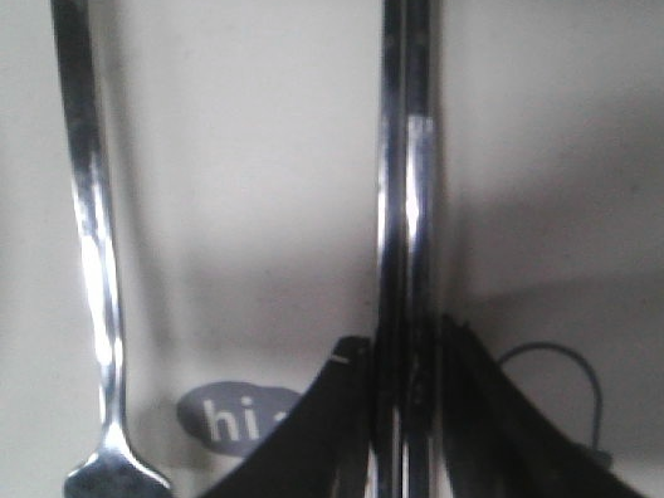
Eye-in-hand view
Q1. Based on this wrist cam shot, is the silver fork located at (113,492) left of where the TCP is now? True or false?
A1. True.

